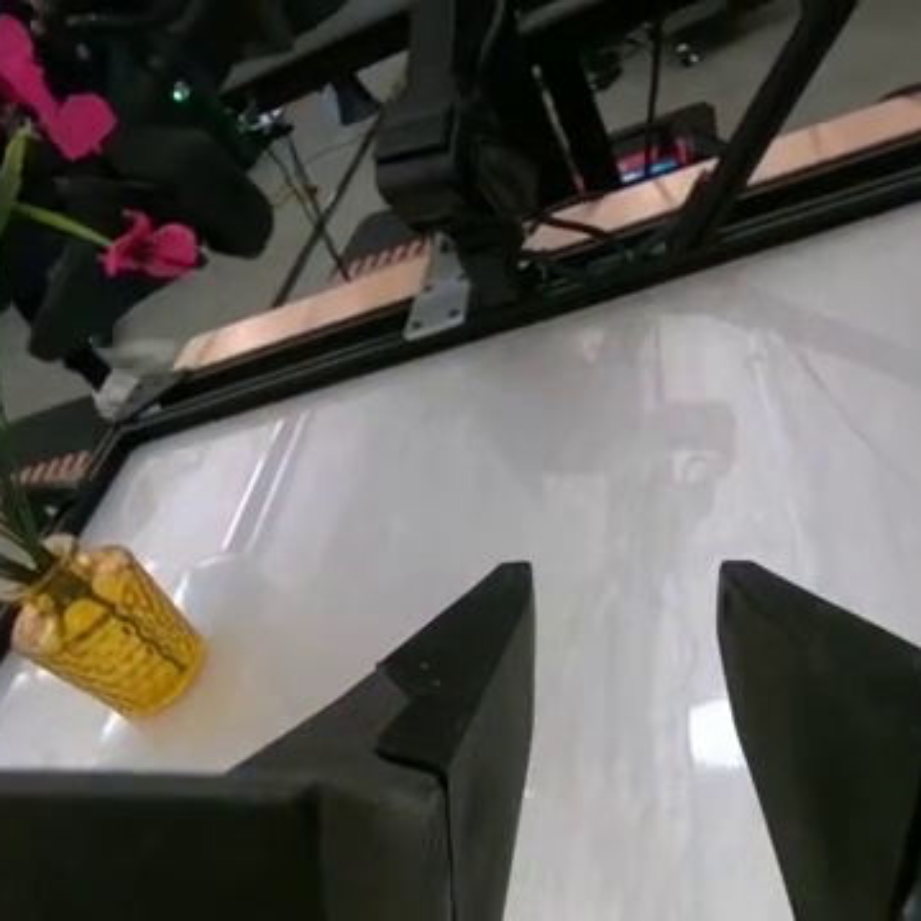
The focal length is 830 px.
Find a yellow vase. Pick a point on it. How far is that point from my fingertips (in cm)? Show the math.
Where the fingertips would meet: pixel (626, 613), depth ≈ 11.0 cm
Yellow vase: pixel (101, 628), depth ≈ 44.0 cm
Ahead = object depth - fingertip depth = 44.0 - 11.0 = 33.0 cm
Right of the fingertips ≈ -24.9 cm
Down from the fingertips ≈ 6.6 cm
Distance = √(ahead² + right² + down²) = √(33.0² + (-24.9)² + 6.6²) = 41.9 cm
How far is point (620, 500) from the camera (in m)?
0.46
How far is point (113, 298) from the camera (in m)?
0.36
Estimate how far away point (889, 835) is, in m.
0.07
